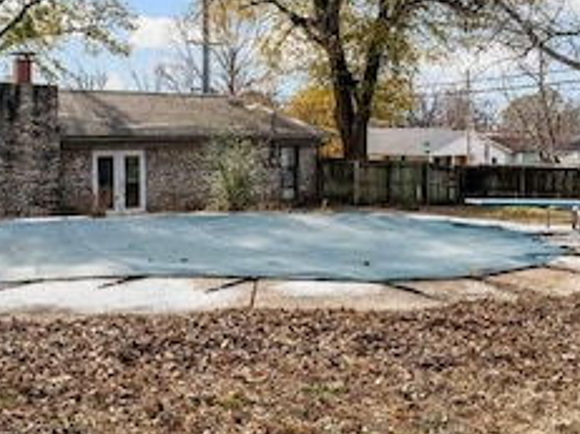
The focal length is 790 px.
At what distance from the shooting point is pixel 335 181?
20729 mm

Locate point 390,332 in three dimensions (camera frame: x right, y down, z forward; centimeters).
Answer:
(73, 83, 594)

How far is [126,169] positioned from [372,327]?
12803 millimetres

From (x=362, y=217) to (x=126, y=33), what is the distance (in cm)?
1234

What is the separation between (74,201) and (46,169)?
1005 millimetres

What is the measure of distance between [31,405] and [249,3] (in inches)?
658

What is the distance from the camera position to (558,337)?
5.86 m

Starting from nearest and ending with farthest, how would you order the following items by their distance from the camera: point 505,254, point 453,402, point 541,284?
point 453,402 → point 541,284 → point 505,254

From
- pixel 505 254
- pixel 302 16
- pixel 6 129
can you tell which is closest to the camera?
pixel 505 254

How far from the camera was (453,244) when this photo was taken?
10.3m

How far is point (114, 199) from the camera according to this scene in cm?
1778

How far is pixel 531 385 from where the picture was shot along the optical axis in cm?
484

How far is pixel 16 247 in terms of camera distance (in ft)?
32.1

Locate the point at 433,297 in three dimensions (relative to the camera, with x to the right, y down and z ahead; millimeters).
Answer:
(1291, 705, 7310)

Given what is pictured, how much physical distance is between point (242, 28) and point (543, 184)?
37.8 feet

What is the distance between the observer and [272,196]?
1930 centimetres

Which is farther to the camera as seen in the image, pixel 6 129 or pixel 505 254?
pixel 6 129

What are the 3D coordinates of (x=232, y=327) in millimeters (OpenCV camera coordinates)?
(-443, 815, 6063)

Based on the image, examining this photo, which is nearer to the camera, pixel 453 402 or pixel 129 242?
pixel 453 402

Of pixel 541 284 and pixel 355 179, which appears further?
pixel 355 179

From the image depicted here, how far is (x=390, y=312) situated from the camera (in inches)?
260

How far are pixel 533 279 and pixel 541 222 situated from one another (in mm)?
6372

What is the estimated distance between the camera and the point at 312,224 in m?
12.5
